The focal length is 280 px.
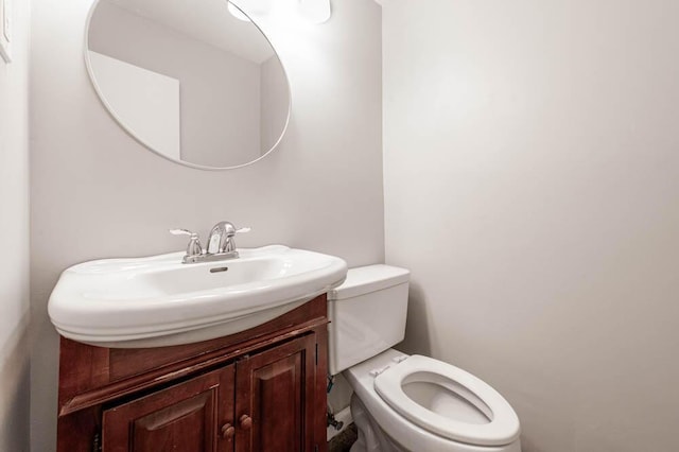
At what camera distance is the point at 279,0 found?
1081 millimetres

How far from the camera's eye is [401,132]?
1395 mm

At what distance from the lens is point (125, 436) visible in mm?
461

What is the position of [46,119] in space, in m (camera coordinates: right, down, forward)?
(-0.72, -0.26, 0.67)

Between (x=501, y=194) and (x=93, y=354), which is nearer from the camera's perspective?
(x=93, y=354)

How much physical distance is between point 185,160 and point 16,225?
1.35 ft

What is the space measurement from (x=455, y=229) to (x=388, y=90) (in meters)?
0.81

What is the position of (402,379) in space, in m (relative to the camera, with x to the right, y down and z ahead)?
(0.22, 0.54, 0.97)

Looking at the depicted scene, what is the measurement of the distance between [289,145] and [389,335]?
0.88m

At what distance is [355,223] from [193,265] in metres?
0.76

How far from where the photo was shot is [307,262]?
0.81 m

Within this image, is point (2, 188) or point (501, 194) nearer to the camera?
point (2, 188)

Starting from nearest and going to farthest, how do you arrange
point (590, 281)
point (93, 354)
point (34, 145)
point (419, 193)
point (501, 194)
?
point (93, 354)
point (34, 145)
point (590, 281)
point (501, 194)
point (419, 193)

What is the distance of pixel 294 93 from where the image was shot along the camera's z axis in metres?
1.12

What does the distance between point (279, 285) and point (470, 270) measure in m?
0.93

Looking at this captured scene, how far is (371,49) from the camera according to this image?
1.43 m

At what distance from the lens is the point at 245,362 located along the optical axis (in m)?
0.59

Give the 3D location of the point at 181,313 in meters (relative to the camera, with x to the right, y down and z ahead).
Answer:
(-0.25, 0.14, 0.43)

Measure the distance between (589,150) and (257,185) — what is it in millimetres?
1126

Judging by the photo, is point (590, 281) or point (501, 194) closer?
point (590, 281)

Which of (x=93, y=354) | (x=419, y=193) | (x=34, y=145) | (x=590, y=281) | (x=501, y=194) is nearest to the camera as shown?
(x=93, y=354)

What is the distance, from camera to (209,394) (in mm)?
545

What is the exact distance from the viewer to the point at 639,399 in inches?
32.4
